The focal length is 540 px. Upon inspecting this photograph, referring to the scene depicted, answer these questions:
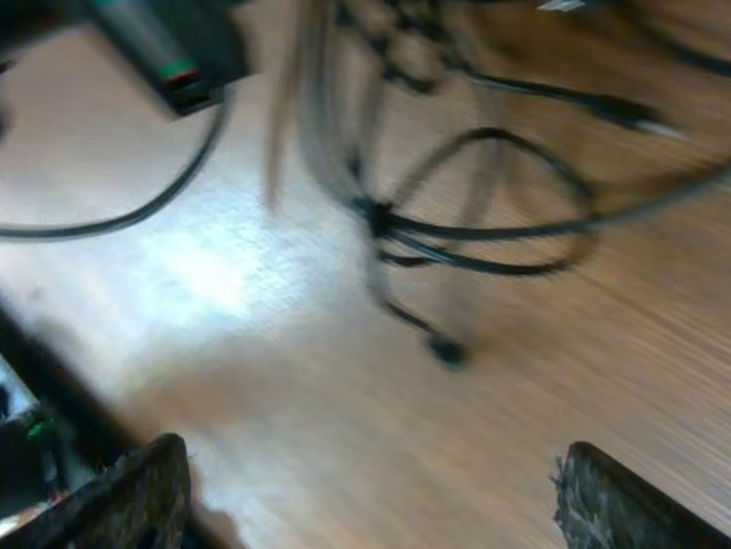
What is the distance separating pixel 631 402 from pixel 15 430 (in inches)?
14.66

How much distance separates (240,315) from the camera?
0.948ft

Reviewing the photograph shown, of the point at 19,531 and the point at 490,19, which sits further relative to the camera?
the point at 490,19

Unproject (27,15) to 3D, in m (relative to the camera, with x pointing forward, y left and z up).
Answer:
(0.121, 0.075, 0.058)

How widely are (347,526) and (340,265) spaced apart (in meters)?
0.128

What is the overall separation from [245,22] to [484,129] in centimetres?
13.6

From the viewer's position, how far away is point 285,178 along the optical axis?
0.257 metres

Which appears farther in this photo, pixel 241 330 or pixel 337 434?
pixel 241 330

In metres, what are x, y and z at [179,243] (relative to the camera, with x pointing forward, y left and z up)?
(0.311, 0.105, 0.018)

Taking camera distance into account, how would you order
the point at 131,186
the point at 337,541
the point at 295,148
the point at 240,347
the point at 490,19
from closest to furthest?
the point at 490,19
the point at 295,148
the point at 337,541
the point at 240,347
the point at 131,186

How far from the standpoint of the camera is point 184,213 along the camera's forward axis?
0.304 metres

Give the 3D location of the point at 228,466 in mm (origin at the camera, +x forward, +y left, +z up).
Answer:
(314, 78, -110)

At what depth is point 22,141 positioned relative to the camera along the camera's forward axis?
403 millimetres

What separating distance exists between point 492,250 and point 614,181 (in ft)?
0.160

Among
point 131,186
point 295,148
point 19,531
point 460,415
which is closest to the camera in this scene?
point 19,531

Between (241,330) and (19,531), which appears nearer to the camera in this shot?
(19,531)

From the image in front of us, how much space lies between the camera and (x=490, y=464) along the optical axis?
0.706 ft

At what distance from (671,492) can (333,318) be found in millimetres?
148

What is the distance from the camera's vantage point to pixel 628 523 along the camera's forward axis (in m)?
0.071

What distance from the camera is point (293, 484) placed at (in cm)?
28.4

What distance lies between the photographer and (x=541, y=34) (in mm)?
181

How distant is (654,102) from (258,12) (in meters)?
0.180

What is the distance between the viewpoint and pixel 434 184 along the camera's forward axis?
21.3cm
